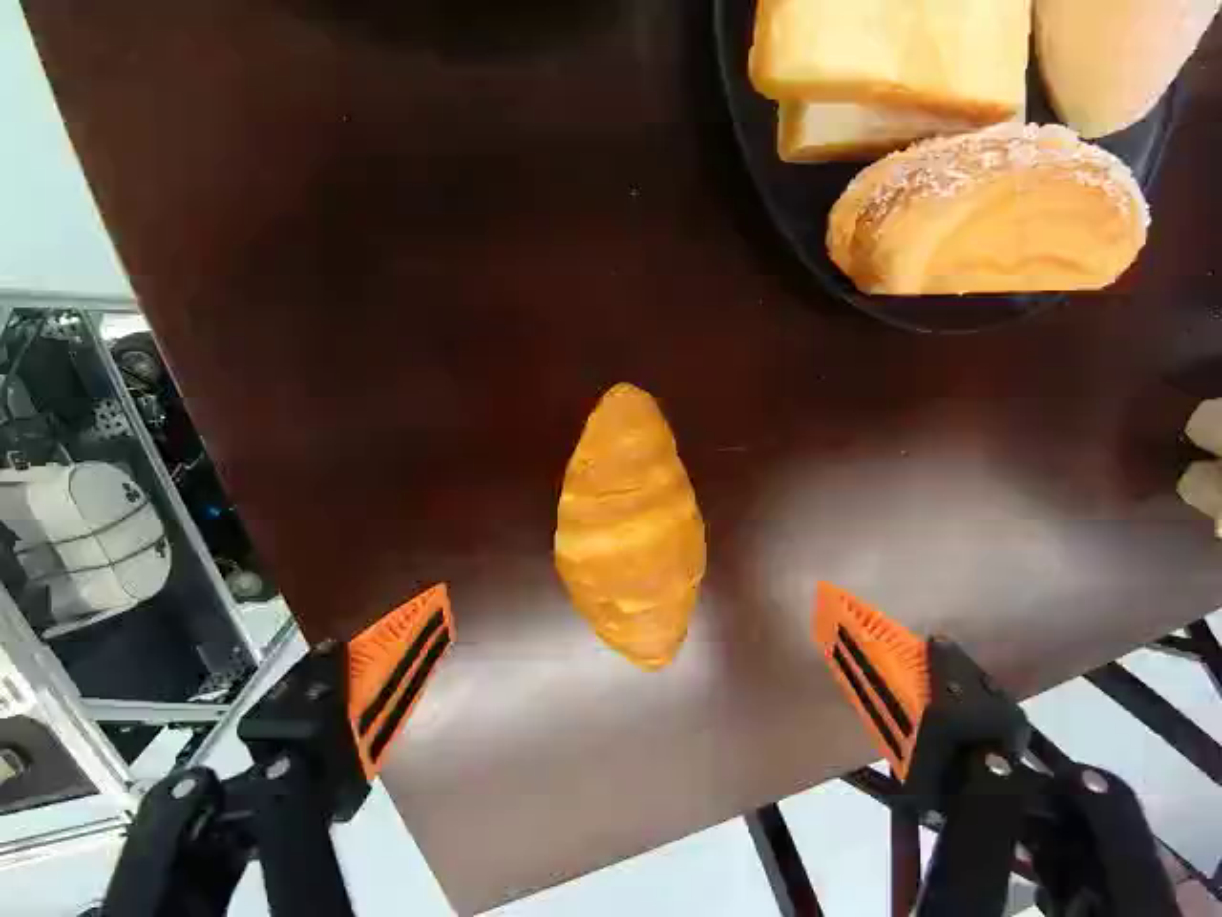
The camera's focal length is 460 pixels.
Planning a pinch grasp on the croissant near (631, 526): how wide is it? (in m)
0.063 meters

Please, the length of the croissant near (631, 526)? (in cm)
12.6 centimeters

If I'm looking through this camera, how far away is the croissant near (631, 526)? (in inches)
7.4 inches

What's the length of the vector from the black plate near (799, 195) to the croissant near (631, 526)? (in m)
0.159 meters

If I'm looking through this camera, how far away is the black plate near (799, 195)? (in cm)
19.6 centimeters

